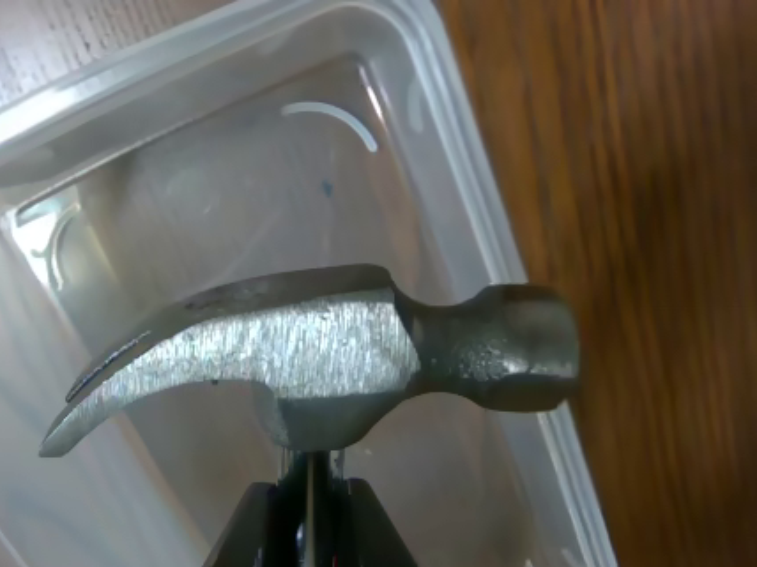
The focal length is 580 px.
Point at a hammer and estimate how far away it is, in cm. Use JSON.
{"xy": [303, 354], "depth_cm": 6.9}
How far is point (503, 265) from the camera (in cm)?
23.1
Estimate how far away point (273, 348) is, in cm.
6.9
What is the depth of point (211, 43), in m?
0.111
